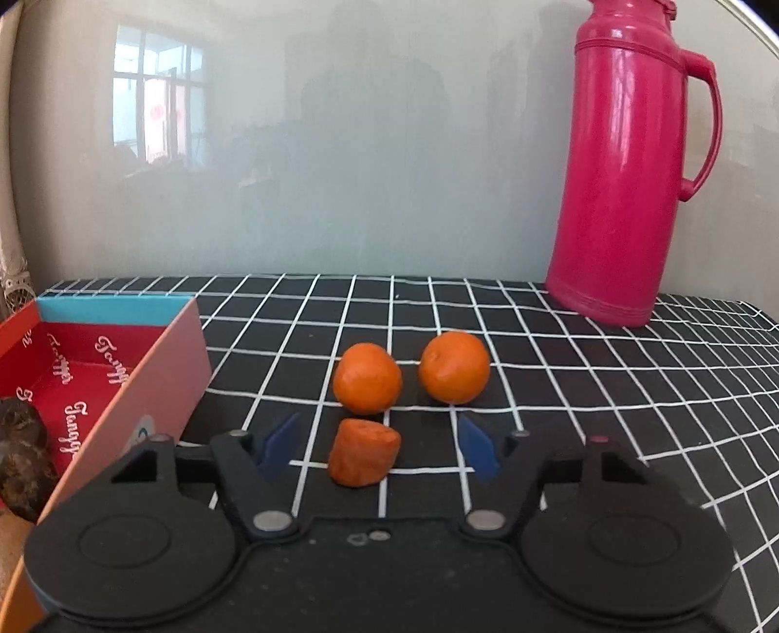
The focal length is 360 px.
Comparing how far the orange carrot chunk and the tall pink thermos jug are from the camera, the farther is the tall pink thermos jug.
The orange carrot chunk measures 29 mm across.
The camera is separated from the box by 212 mm.
